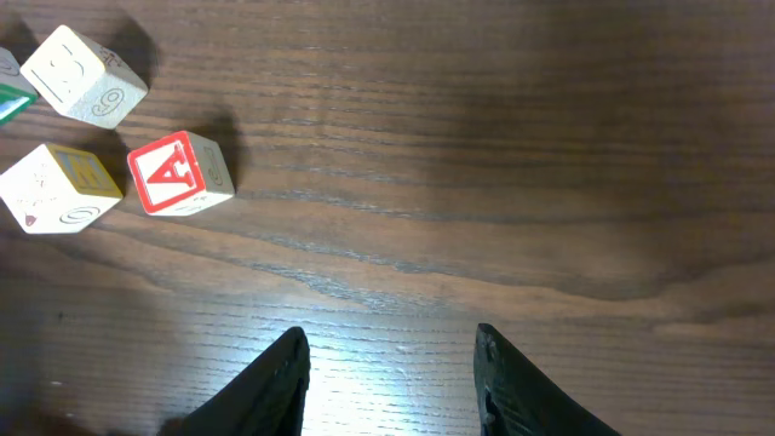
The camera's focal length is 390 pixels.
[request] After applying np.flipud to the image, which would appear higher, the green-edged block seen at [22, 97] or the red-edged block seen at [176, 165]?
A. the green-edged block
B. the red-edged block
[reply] B. the red-edged block
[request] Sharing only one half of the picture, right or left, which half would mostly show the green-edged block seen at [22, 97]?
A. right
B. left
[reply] B. left
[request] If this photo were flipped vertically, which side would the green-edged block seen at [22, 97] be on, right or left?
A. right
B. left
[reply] B. left
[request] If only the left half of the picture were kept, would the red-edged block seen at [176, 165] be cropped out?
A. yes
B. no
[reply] B. no
